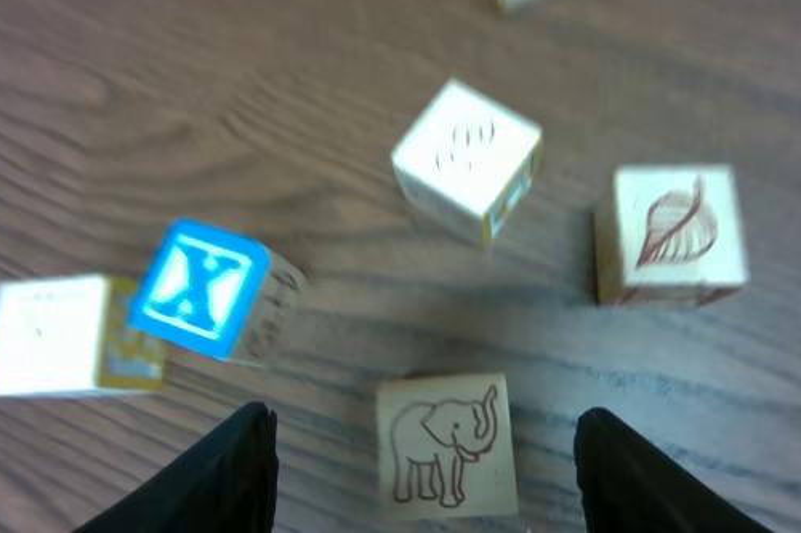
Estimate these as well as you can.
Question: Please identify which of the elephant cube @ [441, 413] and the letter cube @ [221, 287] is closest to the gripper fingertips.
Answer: closer: the elephant cube

